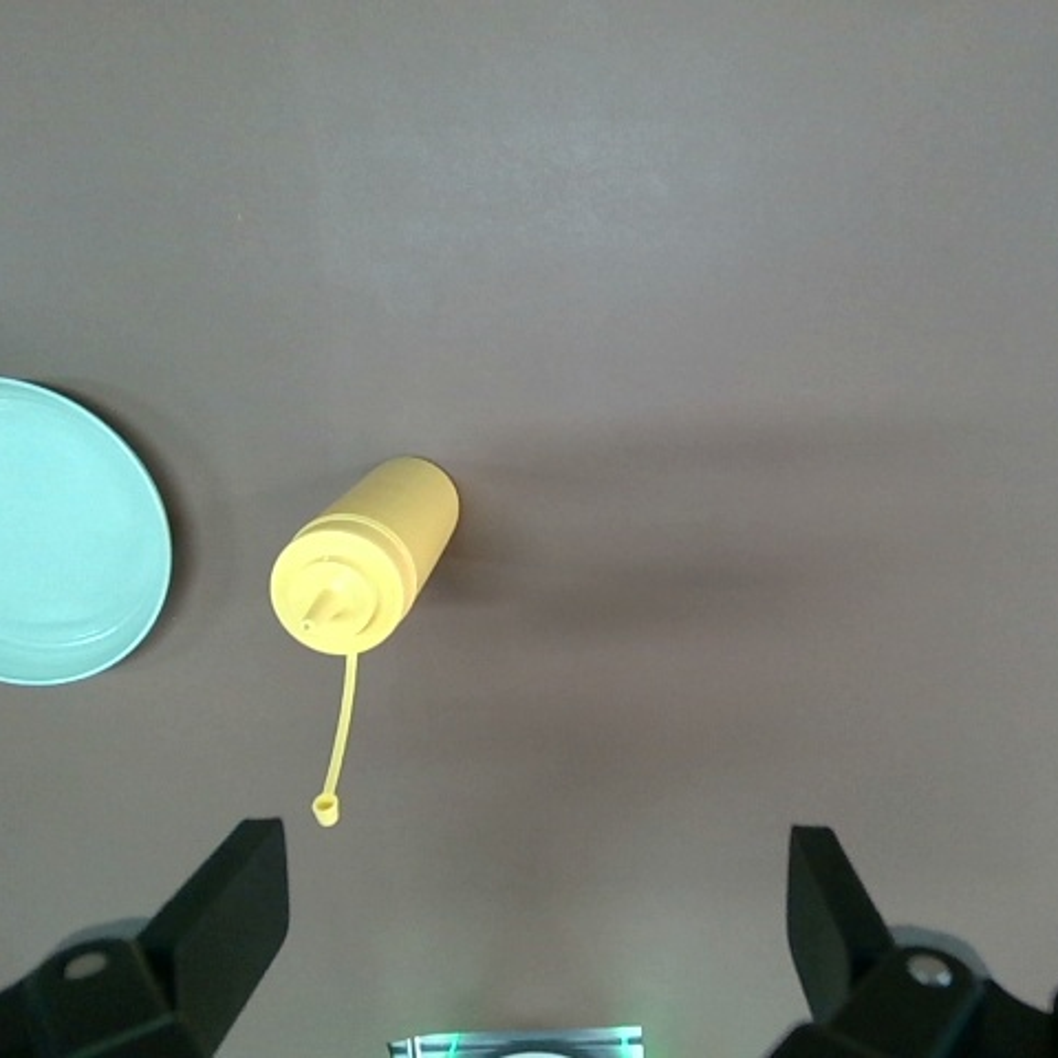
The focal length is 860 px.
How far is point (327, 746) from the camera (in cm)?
59.3
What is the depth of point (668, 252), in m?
0.504
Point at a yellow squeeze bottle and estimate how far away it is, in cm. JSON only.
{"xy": [344, 583], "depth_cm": 38.0}
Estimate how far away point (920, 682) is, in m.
0.582
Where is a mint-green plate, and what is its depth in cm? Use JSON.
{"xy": [31, 534], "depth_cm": 54.4}
